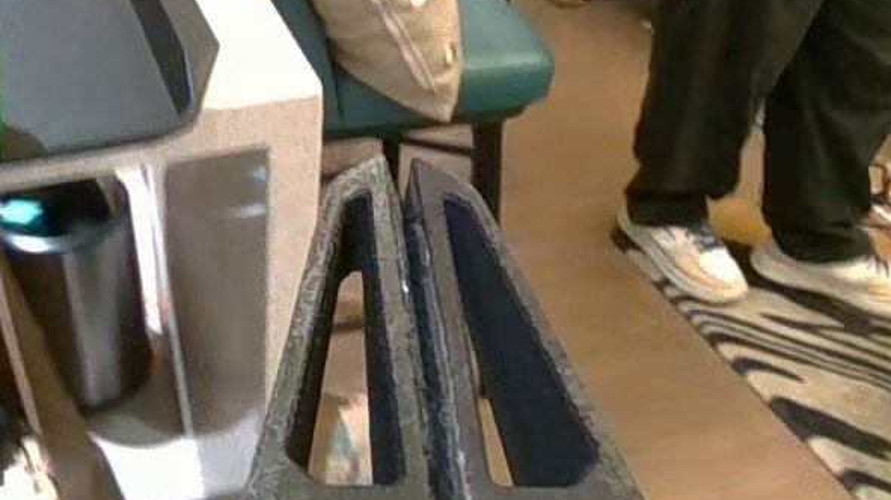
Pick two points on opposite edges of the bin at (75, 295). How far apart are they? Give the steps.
True span ~ 15.0 cm
Edge pixels: (33, 309), (137, 275)
Span in pixels = sqrt((137 - 33)**2 + (309 - 275)**2) = 109 px
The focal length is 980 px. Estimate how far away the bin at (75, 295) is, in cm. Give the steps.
Distance from the camera = focal length * true span / span in pixels = 980 * 15.0 / 109 = 134.9 cm
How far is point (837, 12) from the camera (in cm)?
148.9
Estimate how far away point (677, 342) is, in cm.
167.7
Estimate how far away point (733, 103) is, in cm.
156.2
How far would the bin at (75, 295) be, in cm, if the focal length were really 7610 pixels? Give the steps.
Distance from the camera = focal length * true span / span in pixels = 7610 * 15.0 / 109 = 1047.2 cm
